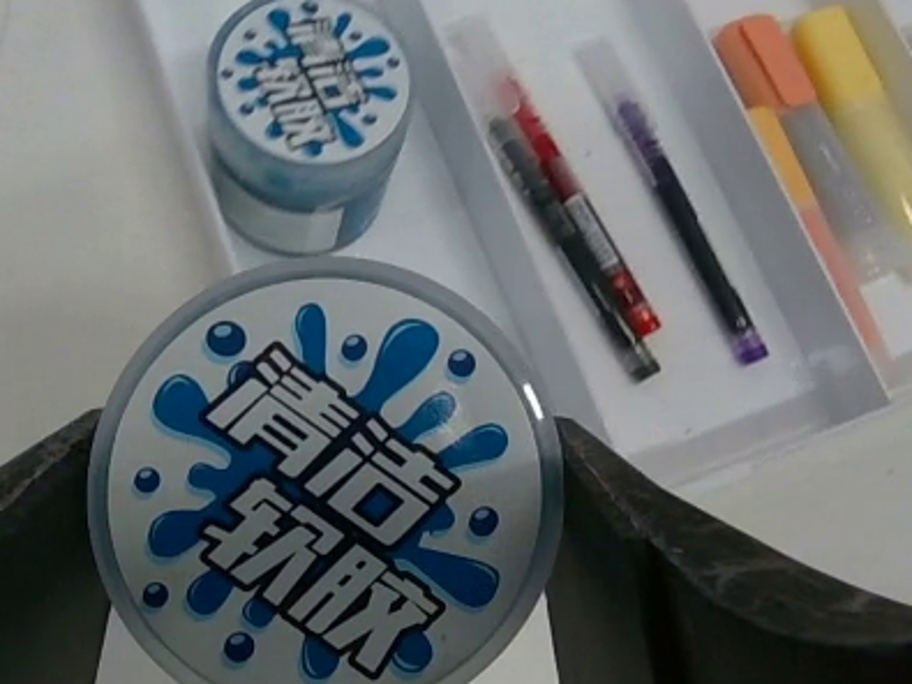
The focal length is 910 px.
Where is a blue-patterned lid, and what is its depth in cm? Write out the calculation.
Position in the image: (329, 470)
Opposite edges: (91, 494), (559, 494)
Span in pixels = 559 - 91 = 468 px
Actual span ≈ 6.1 cm
Distance = focal length × actual span / span in pixels = 910 × 6.1 / 468 = 11.9 cm
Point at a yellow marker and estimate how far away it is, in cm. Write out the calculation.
Position in the image: (853, 95)
Opposite edges: (850, 155), (905, 130)
Span in pixels = √((905 - 850)² + (155 - 130)²) = 60 px
Actual span ≈ 2.4 cm
Distance = focal length × actual span / span in pixels = 910 × 2.4 / 60 = 36.4 cm
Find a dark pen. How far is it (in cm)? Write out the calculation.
Position in the image: (601, 65)
Opposite edges: (590, 44), (752, 361)
Span in pixels = √((752 - 590)² + (361 - 44)²) = 356 px
Actual span ≈ 13.9 cm
Distance = focal length × actual span / span in pixels = 910 × 13.9 / 356 = 35.5 cm
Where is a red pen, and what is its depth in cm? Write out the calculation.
Position in the image: (479, 47)
Opposite edges: (462, 20), (644, 334)
Span in pixels = √((644 - 462)² + (334 - 20)²) = 363 px
Actual span ≈ 14.1 cm
Distance = focal length × actual span / span in pixels = 910 × 14.1 / 363 = 35.3 cm
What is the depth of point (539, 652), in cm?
30.2
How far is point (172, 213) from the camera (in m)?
0.33
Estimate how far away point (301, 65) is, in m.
0.27
